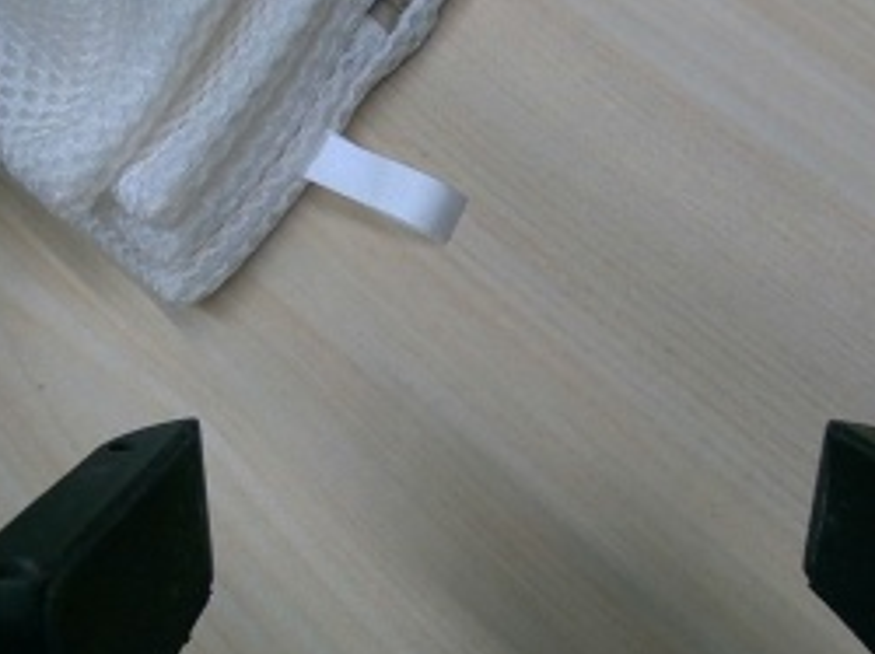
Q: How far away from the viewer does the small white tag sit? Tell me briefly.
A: Estimated at 15.1 centimeters.
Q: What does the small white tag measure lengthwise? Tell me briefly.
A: Estimated 3.1 centimeters.
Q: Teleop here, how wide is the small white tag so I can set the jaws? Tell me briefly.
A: About 1.1 centimeters.
